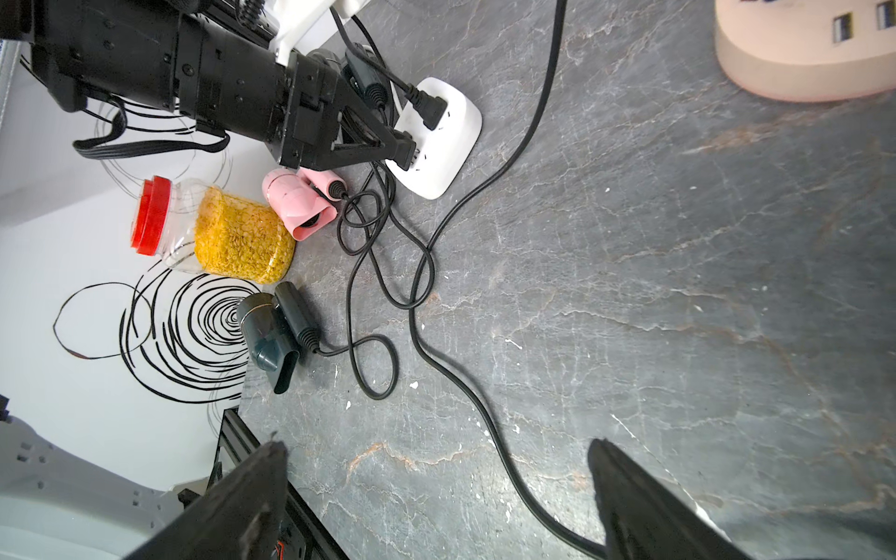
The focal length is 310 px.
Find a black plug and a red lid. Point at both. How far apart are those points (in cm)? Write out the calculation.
Black plug: pixel (430, 106), depth ≈ 29.5 cm
Red lid: pixel (157, 189), depth ≈ 43.3 cm
Offset across the image ≈ 38.5 cm
Depth offset = 43.3 − 29.5 = 13.8 cm
Distance = √(offset across the image² + depth offset²) = √(38.5² + 13.8²) = 40.9 cm
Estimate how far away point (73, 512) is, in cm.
27.7
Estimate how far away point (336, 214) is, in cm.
46.5
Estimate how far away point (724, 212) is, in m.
0.173
